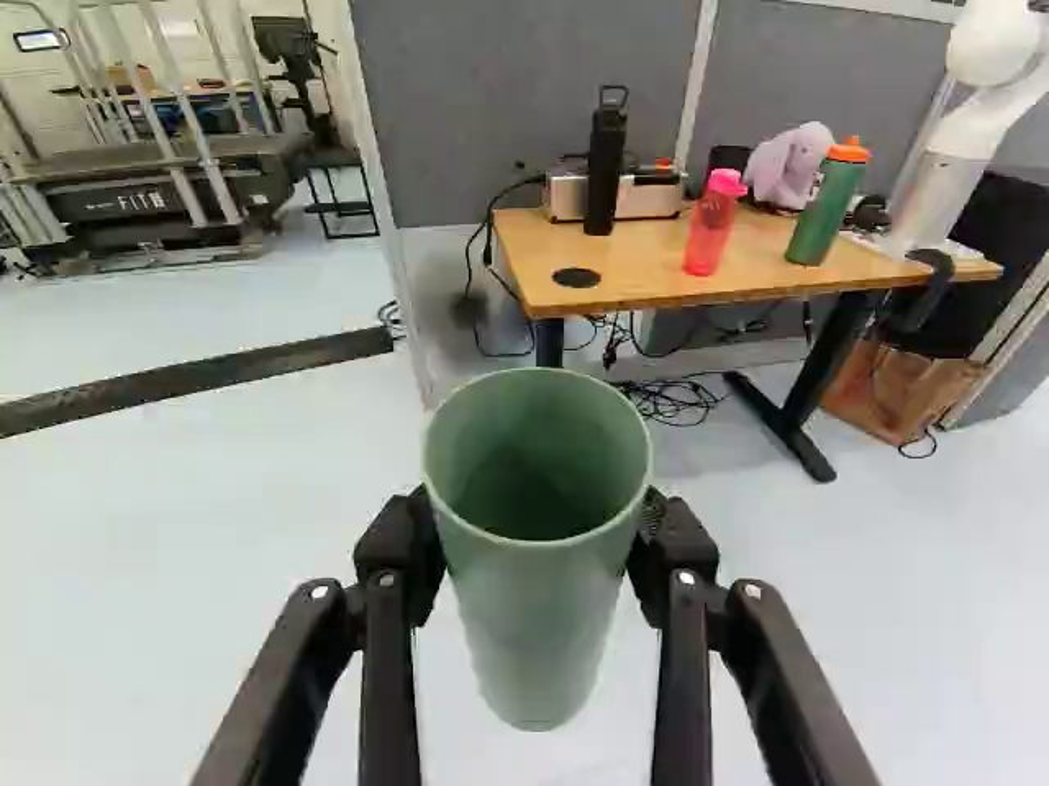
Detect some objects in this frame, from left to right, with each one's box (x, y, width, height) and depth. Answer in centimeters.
1. treadmill: [11, 133, 302, 131], 221.7 cm
2. black bottle: [584, 85, 44, 151], 78.6 cm
3. pink bottle: [683, 169, 64, 108], 68.1 cm
4. purple plush toy: [744, 121, 90, 90], 98.6 cm
5. green bottle: [785, 136, 85, 131], 67.5 cm
6. cardboard box: [821, 339, 164, 108], 133.5 cm

